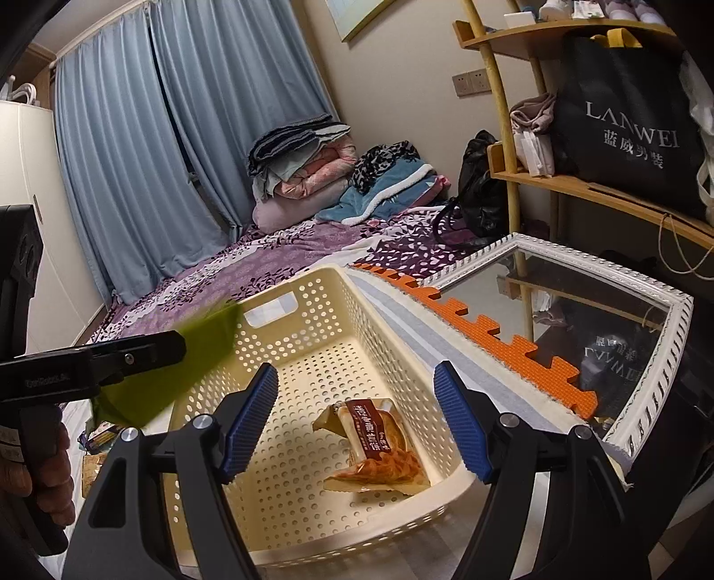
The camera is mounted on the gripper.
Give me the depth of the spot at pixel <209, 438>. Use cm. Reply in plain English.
The depth of the spot at pixel <209, 438> is 6.4 cm.
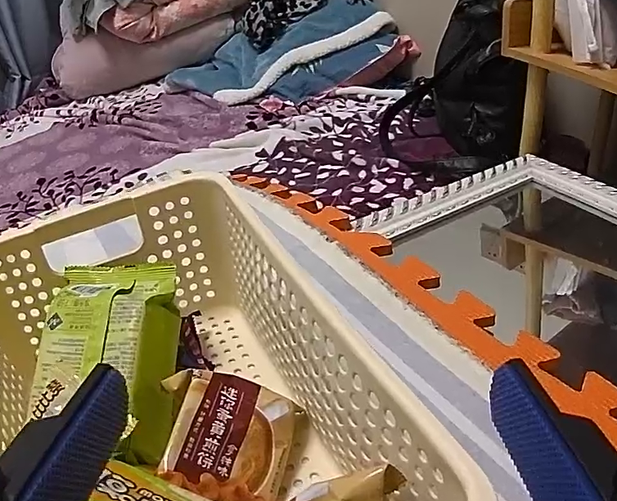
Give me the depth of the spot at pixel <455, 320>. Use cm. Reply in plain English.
The depth of the spot at pixel <455, 320> is 33.4 cm.
